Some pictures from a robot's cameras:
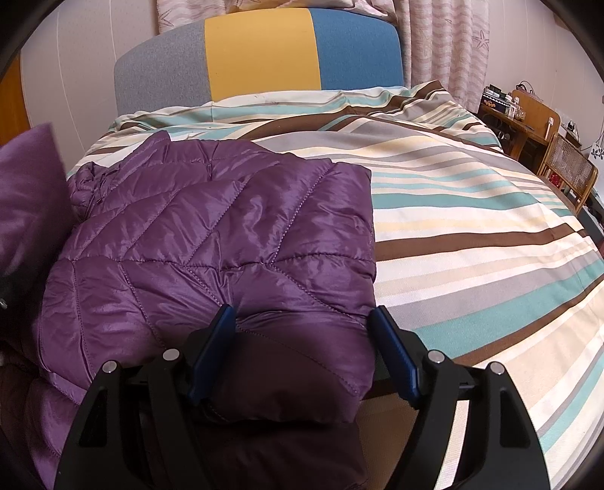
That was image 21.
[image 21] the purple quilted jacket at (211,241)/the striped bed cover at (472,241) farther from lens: The striped bed cover
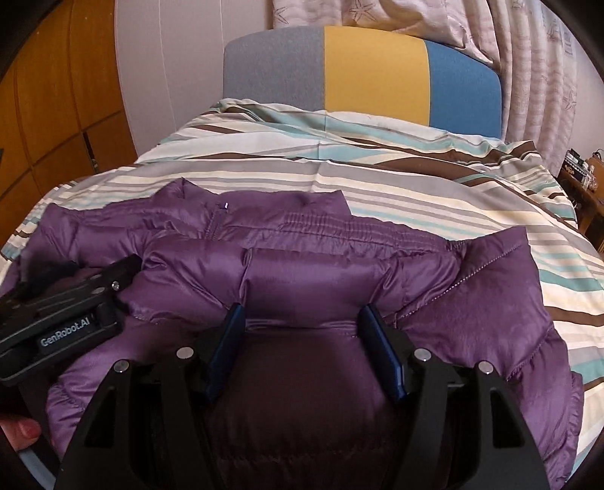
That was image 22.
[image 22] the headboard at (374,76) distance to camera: 59.4 cm
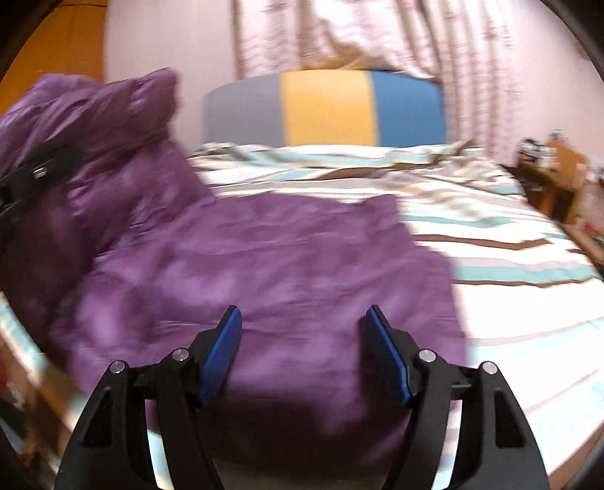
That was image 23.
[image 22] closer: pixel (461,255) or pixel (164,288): Pixel (164,288)
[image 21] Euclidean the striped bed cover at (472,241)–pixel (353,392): 15.3 cm
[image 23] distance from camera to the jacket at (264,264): 16.1 cm
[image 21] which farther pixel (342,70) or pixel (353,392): Pixel (342,70)
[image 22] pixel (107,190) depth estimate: 27.7 cm
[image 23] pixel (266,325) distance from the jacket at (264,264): 5.1 cm
